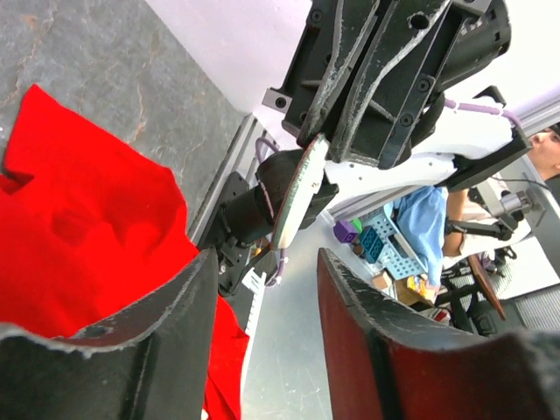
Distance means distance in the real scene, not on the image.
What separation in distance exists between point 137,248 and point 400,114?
248mm

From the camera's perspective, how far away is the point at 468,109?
40.8 centimetres

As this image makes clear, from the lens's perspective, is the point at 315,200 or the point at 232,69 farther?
the point at 232,69

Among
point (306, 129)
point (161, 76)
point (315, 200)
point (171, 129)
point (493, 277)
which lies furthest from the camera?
point (493, 277)

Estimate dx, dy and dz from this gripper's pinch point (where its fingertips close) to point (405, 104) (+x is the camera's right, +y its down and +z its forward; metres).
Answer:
(0.067, -0.071, 0.039)

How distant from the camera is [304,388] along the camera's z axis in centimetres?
48.2

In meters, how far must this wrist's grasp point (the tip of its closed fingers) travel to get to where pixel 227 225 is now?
0.333

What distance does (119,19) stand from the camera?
1.683 ft

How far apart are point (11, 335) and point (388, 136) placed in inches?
7.08

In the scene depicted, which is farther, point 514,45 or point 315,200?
point 514,45

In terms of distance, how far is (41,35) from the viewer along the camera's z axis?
38.5cm

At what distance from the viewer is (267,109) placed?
0.733 meters

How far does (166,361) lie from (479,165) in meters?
0.501

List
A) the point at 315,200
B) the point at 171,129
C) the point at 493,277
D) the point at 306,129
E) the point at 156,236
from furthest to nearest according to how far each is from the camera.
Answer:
the point at 493,277
the point at 171,129
the point at 315,200
the point at 156,236
the point at 306,129

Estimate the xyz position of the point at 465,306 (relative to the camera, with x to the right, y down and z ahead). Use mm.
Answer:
(1776, 929, 3646)

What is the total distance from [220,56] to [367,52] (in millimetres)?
580

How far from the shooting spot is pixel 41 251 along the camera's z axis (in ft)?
0.740

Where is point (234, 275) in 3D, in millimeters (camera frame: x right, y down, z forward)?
(-56, 79, 461)

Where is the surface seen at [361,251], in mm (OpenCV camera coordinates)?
(185, 94, 862)

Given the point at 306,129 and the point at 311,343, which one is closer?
the point at 306,129

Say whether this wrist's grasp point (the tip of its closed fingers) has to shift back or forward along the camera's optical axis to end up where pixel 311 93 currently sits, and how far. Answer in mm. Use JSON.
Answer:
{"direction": "forward", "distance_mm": 47}

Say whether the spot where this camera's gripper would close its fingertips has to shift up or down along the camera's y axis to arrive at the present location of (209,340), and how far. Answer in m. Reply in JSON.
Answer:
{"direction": "down", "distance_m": 0.025}

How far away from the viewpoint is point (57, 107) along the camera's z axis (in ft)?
1.167

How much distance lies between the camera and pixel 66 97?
37.6cm

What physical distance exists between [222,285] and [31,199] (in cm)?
22.1

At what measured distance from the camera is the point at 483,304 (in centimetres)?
353.8

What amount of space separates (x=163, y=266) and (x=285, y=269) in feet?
0.880
